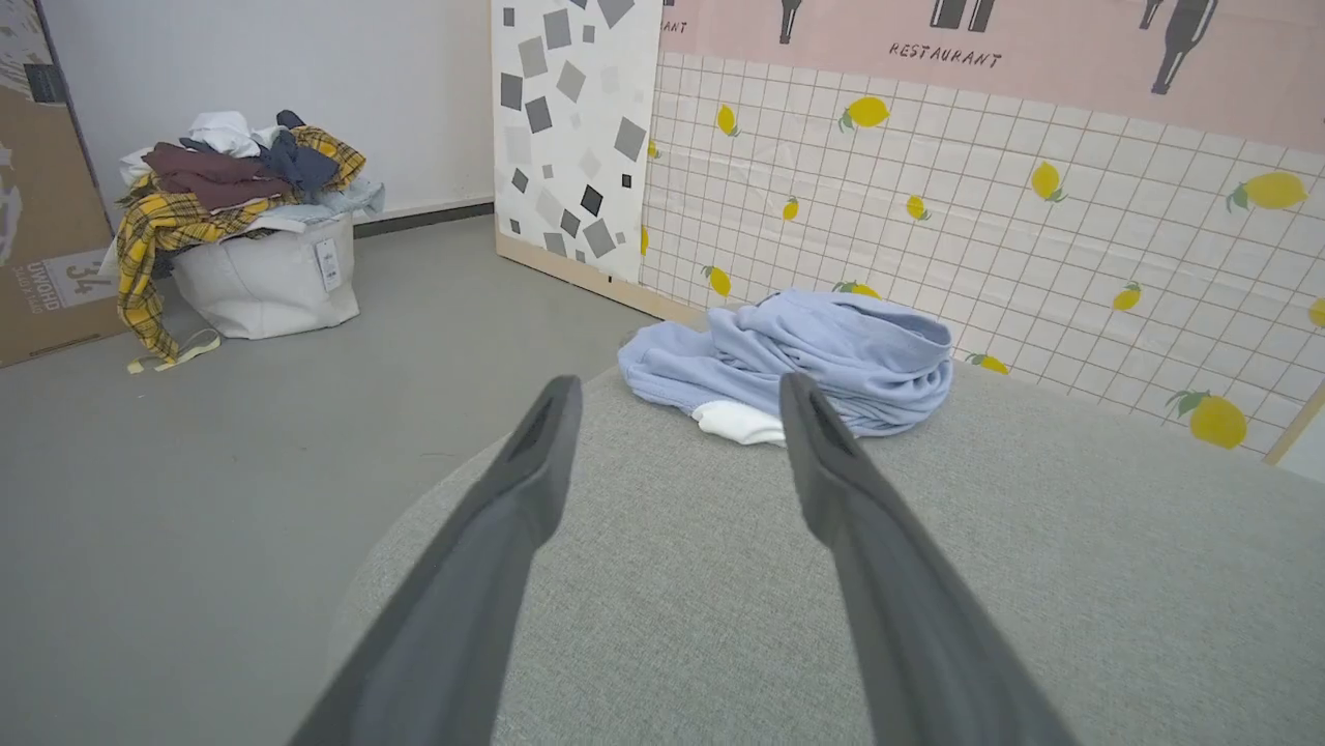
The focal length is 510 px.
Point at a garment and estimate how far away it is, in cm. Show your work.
Location: (828, 353)
Opposite edges: (627, 384), (953, 351)
Size in pixels = √((953 - 627)² + (384 - 351)²) = 328 px
Real size ≈ 23.5 cm
Distance = focal length × real size / size in pixels = 510 × 23.5 / 328 = 36.5 cm
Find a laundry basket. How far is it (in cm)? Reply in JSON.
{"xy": [263, 285], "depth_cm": 106.8}
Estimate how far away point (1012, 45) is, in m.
0.772
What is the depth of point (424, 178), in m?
1.762
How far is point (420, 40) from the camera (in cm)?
155.5
